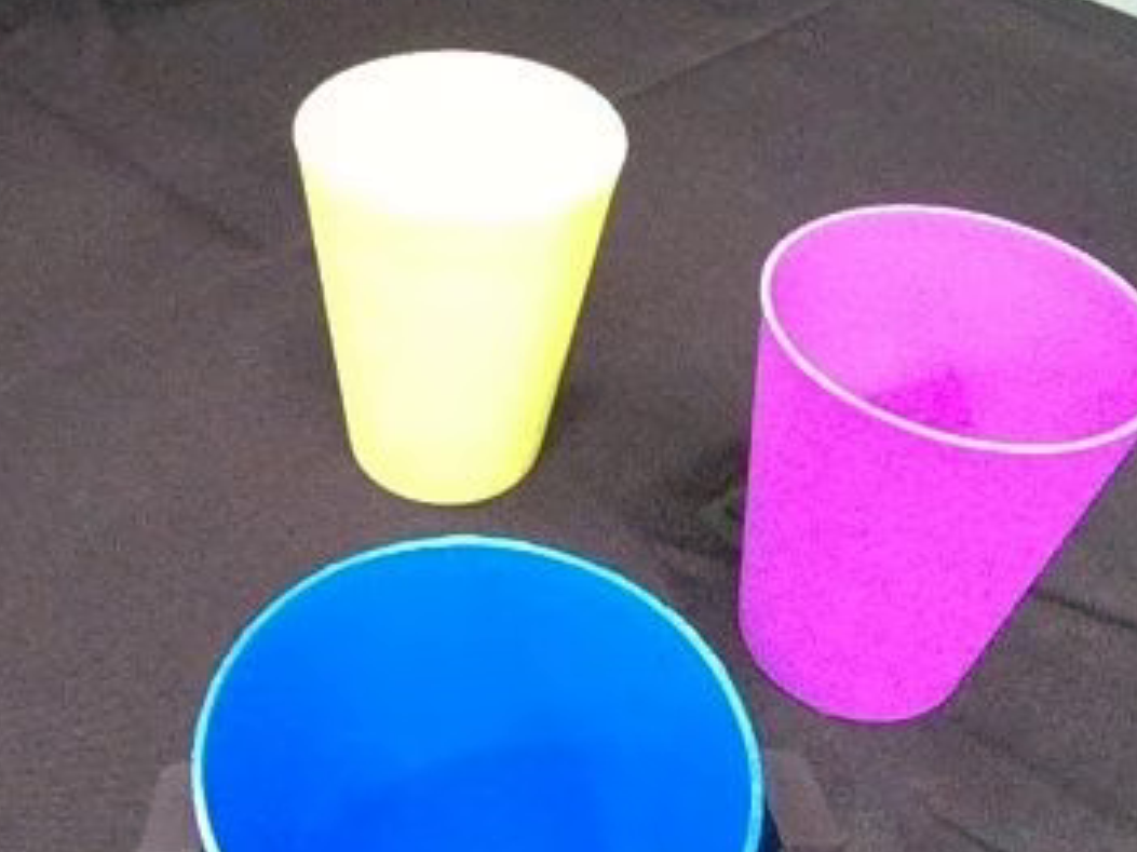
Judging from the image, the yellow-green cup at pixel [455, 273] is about 9.5 cm long.
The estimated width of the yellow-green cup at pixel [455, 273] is 5.6 cm.
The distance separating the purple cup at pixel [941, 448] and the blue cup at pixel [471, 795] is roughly 8.5 cm.
